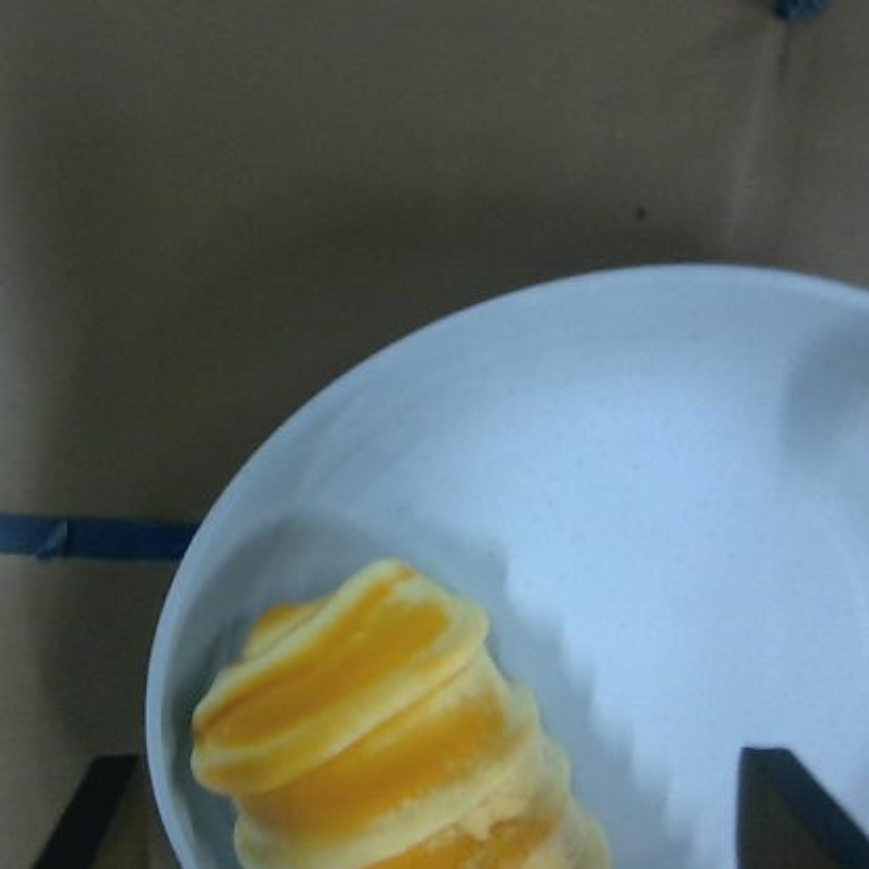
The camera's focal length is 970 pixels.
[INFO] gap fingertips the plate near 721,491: 9.1 centimeters.
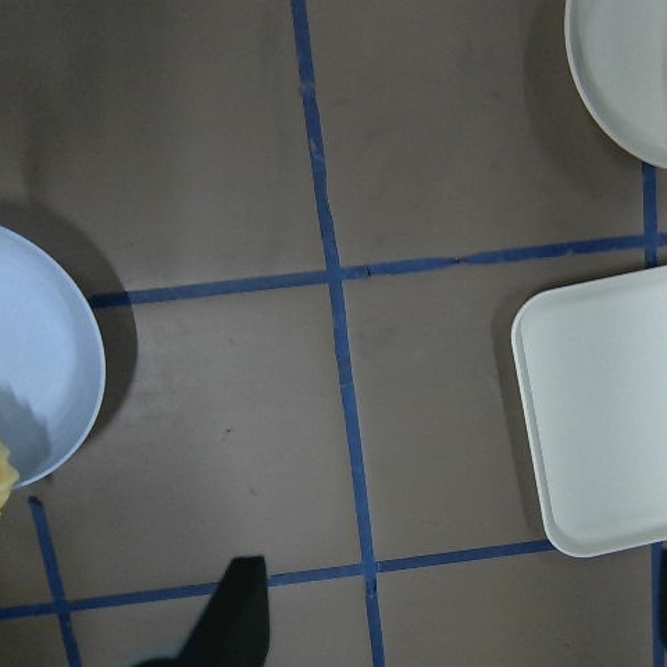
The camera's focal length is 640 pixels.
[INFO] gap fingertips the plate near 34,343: 42.5 centimeters.
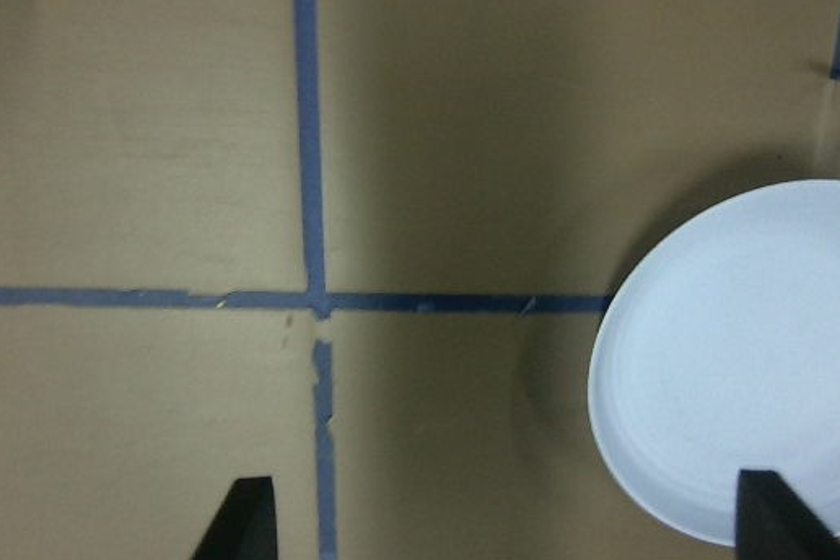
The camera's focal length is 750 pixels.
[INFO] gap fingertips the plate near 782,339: 30.5 centimeters.
